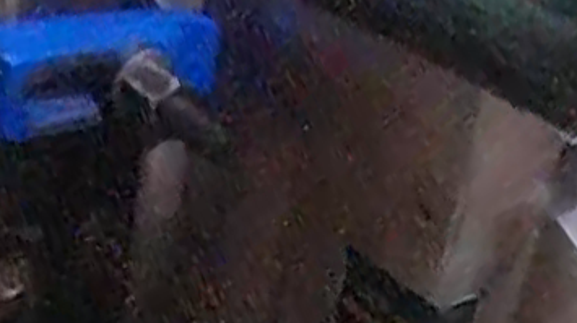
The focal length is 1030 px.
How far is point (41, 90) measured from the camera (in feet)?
1.31

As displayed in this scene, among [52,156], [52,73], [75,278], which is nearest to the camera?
[52,73]

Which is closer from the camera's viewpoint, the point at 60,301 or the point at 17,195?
the point at 17,195

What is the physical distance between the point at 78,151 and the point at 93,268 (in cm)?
10.1

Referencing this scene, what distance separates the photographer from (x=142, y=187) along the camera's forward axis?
488 mm

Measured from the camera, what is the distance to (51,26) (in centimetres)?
38.5

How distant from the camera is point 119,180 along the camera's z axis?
47.3 cm

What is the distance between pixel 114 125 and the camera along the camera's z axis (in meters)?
0.43

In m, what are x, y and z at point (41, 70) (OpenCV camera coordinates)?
(-0.094, -0.035, 0.389)

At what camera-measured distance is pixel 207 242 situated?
1.706ft

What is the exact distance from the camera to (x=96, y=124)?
16.60 inches

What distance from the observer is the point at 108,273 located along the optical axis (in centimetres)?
52.1

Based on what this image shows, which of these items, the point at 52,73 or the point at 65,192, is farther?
the point at 65,192

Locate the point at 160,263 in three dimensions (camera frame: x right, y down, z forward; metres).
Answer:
(-0.068, 0.054, 0.539)

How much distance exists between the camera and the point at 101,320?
0.54 m

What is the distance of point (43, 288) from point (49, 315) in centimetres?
2.3

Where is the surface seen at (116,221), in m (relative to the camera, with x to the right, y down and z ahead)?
(-0.085, 0.030, 0.504)

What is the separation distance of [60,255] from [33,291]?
25 mm

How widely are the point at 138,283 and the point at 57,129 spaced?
0.15 metres

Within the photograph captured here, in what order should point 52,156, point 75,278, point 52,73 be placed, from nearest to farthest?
1. point 52,73
2. point 52,156
3. point 75,278

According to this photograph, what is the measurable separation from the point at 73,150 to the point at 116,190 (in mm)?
51

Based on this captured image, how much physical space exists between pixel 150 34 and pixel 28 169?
0.270 ft

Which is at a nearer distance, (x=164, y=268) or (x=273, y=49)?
(x=273, y=49)
